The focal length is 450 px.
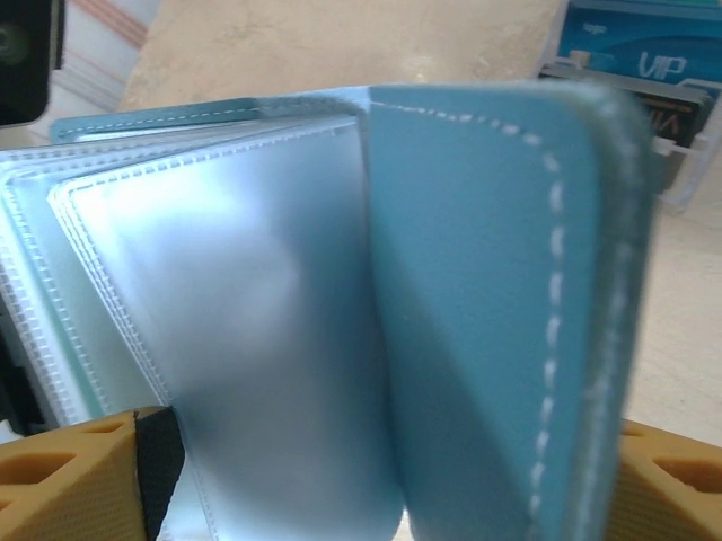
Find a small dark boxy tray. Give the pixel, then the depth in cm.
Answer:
(683, 124), 22.9 cm

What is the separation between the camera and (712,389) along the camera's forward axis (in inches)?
9.21

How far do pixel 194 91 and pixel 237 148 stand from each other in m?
0.499

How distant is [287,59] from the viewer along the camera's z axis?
45.1 cm

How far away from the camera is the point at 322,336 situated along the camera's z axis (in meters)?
0.105

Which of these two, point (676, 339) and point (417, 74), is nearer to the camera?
point (676, 339)

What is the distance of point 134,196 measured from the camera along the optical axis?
3.29 inches

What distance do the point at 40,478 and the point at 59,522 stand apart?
1.8 cm

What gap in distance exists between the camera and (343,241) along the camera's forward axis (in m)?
0.101

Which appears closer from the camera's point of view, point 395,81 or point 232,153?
point 232,153

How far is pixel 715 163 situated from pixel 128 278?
30.9 centimetres

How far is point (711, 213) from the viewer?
24.9 cm

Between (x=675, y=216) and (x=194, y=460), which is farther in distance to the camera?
(x=675, y=216)

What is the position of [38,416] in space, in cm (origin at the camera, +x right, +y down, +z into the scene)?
(-9.1, 4.2, 12.5)

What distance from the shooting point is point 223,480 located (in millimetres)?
106

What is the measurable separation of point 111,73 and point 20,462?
28.11 inches

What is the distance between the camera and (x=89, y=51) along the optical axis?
60.8 centimetres

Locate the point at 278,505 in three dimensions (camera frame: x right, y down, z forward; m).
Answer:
(-0.020, 0.060, 0.112)
